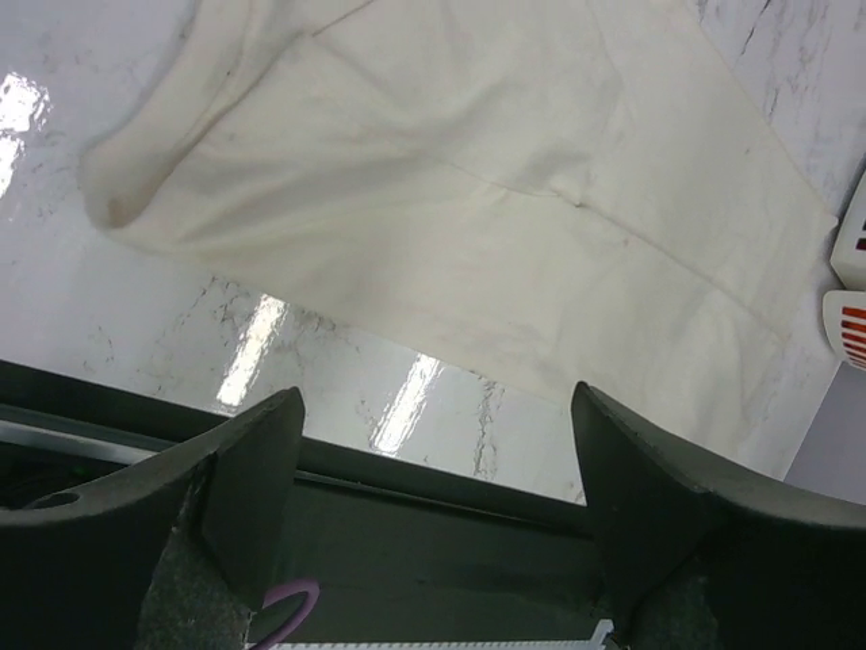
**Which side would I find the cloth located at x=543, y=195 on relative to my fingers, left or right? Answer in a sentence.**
To grasp the cloth located at x=543, y=195, the jaws have to slide right.

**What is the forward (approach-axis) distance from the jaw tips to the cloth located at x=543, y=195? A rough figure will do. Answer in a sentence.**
The forward distance from the fingertips along the gripper's axis to the cloth located at x=543, y=195 is 23 centimetres.

